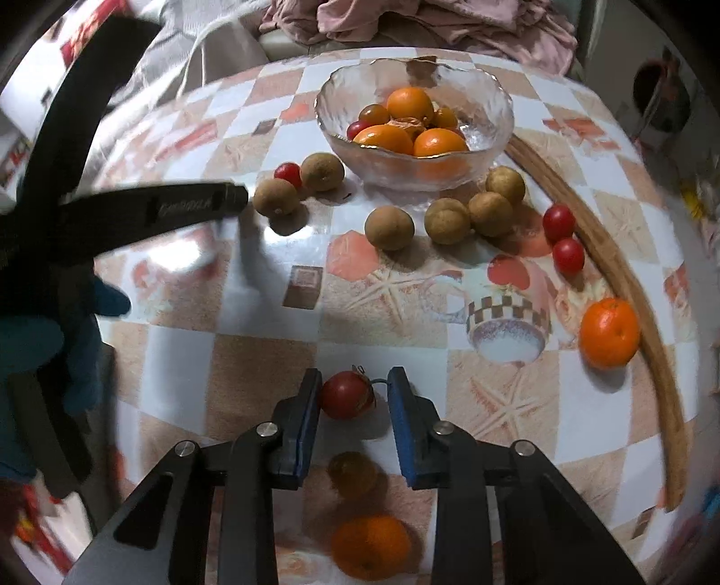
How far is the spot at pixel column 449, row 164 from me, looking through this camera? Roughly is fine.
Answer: Around 11 cm.
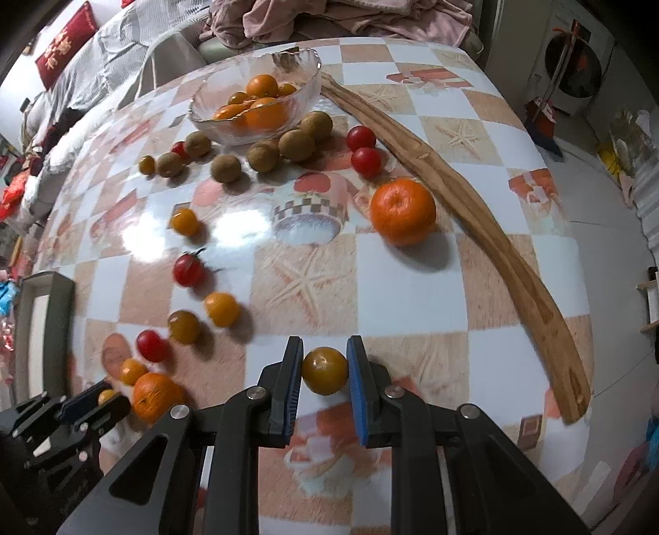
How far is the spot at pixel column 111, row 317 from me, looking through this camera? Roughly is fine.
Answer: Around 17 cm.
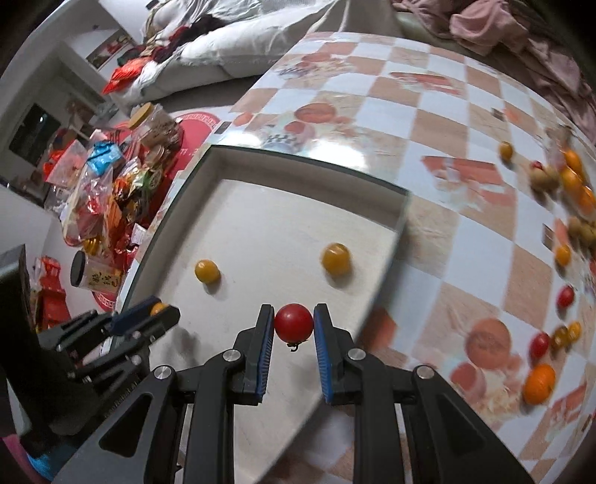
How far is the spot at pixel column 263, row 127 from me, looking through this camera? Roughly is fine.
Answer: Around 25 cm.
